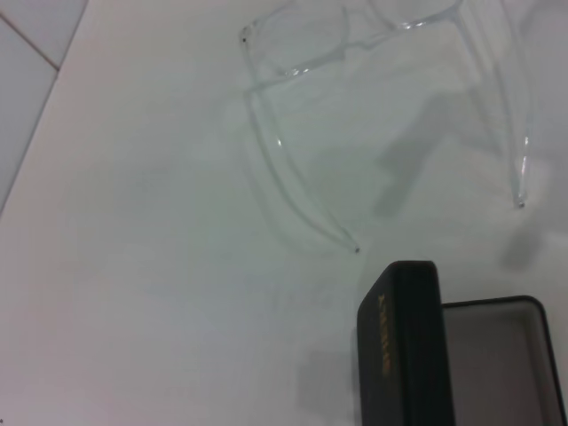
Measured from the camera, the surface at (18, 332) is 35.1 centimeters away.
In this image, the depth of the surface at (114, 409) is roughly 30.3 centimeters.
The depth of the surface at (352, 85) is 34.2 centimeters.
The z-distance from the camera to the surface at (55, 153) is 41.3 centimeters.
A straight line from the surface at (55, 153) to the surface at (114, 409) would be 20.6 centimeters long.
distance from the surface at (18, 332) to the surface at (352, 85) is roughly 26.6 centimeters
